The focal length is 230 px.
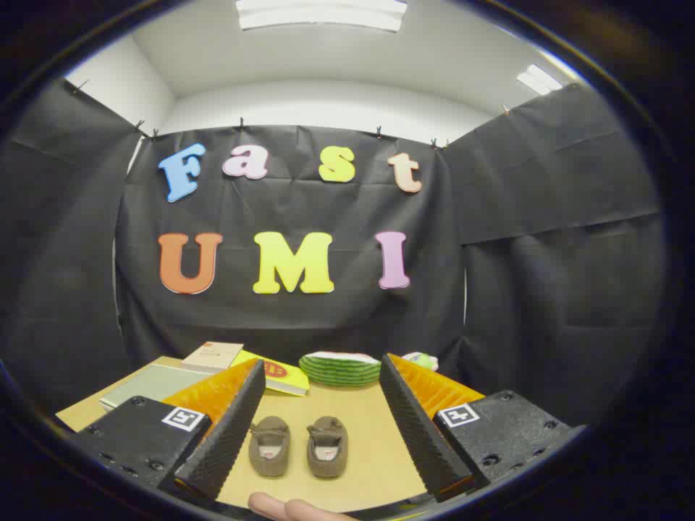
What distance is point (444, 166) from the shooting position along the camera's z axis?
1300 millimetres

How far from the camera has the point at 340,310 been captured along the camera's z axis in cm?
101.2

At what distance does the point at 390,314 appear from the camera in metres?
1.065

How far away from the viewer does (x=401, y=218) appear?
116.3 cm

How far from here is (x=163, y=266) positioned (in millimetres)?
872

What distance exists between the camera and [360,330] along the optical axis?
1.026 meters

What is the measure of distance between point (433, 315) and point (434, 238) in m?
0.459

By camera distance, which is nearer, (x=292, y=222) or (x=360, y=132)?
(x=292, y=222)

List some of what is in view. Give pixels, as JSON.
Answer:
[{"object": "wooden table", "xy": [371, 441]}]

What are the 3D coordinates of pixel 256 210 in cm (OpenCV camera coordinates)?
(-42.9, -27.5, 103.3)

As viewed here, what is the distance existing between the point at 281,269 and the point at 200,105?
5.280 feet

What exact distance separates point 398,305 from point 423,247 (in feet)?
1.187

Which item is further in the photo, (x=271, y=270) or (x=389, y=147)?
(x=389, y=147)

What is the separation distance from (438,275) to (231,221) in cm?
107.3

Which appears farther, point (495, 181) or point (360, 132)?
point (360, 132)

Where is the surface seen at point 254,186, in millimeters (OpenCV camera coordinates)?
(-456, -431, 1047)

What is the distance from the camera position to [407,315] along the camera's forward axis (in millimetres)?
1083

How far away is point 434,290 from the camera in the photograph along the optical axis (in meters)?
1.126
